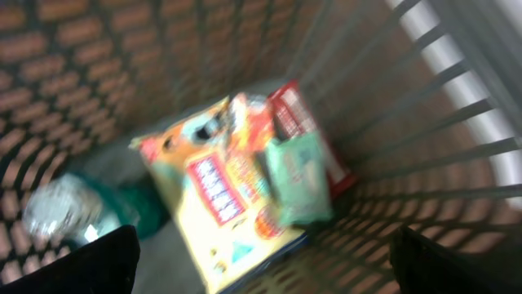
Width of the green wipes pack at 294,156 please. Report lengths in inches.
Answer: About 3.0 inches across.
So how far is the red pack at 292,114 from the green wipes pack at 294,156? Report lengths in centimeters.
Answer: The distance is about 6.9 centimeters.
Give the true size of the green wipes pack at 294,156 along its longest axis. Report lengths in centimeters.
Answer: Best guess, 11.3 centimeters.
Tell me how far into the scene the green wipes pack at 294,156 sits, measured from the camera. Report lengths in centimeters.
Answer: Depth: 35.5 centimeters.
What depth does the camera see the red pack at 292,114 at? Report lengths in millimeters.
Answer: Maybe 389 millimeters.
